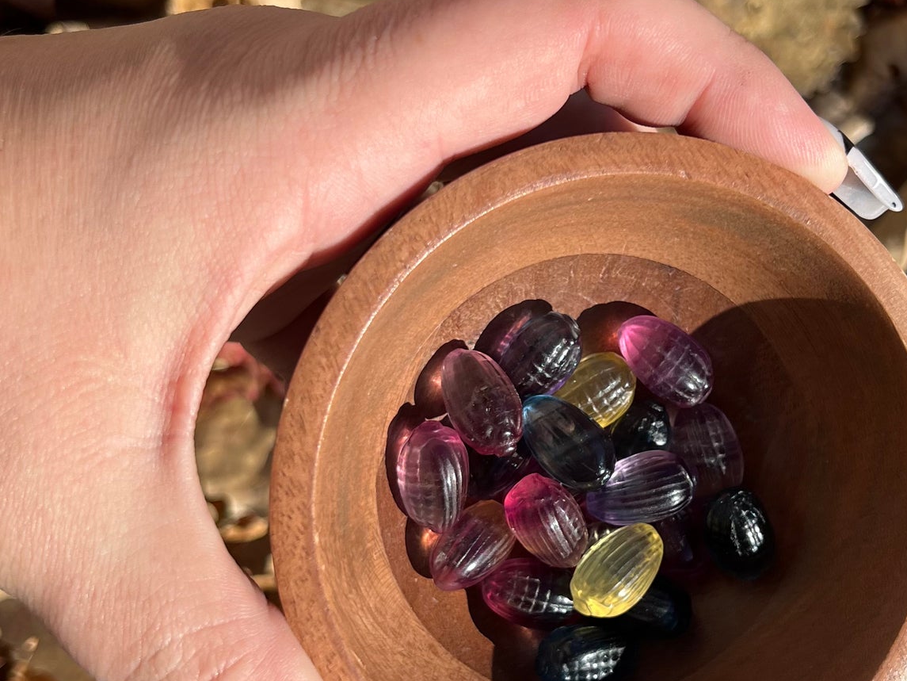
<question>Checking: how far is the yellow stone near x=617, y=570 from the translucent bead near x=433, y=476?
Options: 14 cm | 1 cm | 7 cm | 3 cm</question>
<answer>3 cm</answer>
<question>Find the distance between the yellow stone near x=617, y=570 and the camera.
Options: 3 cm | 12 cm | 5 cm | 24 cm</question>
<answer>24 cm</answer>
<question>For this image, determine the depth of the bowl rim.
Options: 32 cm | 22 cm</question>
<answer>22 cm</answer>
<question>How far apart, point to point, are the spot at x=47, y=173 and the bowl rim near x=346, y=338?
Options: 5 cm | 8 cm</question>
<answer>5 cm</answer>
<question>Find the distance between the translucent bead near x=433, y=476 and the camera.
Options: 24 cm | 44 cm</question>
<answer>24 cm</answer>
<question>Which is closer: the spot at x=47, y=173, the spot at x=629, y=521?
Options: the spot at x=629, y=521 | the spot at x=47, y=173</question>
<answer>the spot at x=47, y=173</answer>
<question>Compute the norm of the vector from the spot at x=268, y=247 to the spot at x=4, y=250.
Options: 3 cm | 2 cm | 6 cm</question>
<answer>3 cm</answer>
